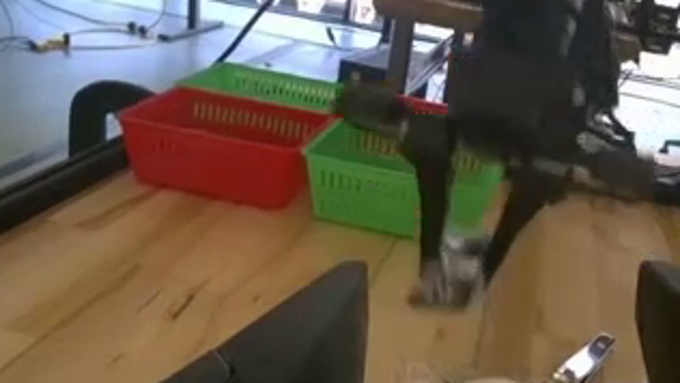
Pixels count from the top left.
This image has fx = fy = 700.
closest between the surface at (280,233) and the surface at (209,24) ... the surface at (280,233)
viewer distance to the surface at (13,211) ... 51.6 centimeters
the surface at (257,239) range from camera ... 53.0 centimeters
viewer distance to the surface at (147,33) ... 442.7 centimeters
